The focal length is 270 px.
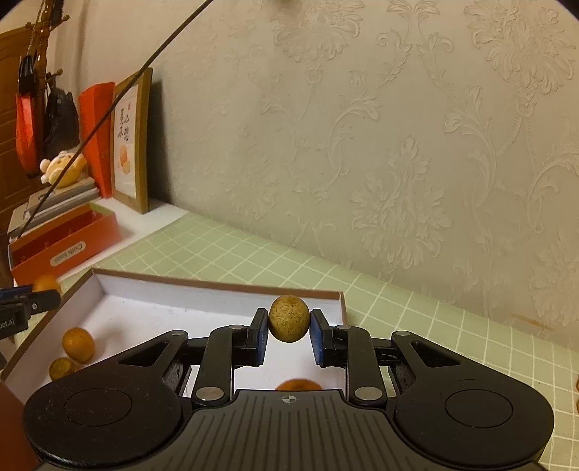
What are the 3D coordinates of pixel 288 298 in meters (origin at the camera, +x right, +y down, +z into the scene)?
(0.001, 0.025, 0.138)

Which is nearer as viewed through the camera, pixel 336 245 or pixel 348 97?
pixel 348 97

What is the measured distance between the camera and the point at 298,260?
0.386m

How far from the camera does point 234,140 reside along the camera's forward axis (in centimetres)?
43.1

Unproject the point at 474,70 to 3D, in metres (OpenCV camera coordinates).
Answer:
(0.201, -0.192, 0.188)

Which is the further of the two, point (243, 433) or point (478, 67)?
point (478, 67)

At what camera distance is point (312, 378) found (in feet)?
0.738

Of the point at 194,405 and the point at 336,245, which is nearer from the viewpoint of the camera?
the point at 194,405

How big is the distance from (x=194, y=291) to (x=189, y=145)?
0.358m

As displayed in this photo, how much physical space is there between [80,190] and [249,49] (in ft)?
2.235

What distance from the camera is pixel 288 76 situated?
1.060 ft

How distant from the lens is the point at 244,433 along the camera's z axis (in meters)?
0.045

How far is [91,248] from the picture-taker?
1.324ft

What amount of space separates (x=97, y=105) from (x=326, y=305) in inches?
32.17

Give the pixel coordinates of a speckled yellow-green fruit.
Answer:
(288, 323)

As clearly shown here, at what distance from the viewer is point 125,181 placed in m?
0.612

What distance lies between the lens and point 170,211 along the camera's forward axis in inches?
22.40
